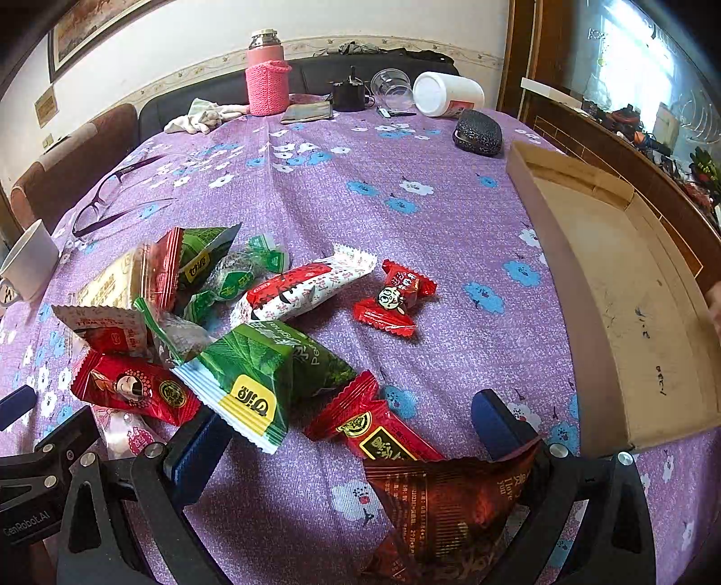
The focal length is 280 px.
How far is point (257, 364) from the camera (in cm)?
8.3
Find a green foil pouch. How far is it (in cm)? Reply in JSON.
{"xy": [266, 374], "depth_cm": 8.0}
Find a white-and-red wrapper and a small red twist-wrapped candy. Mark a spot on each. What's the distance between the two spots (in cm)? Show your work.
White-and-red wrapper: pixel (307, 288), depth ≈ 12.6 cm
Small red twist-wrapped candy: pixel (394, 297), depth ≈ 12.5 cm
Difference in the image plane ≈ 4.0 cm
Depth difference = 12.6 − 12.5 = 0.1 cm
Straight-line distance = √(difference in the image plane² + depth difference²) = √(4.0² + 0.1²) = 4.0 cm
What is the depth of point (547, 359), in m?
0.121
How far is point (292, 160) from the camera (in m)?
0.245
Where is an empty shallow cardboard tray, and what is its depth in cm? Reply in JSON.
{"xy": [563, 288], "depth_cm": 13.5}
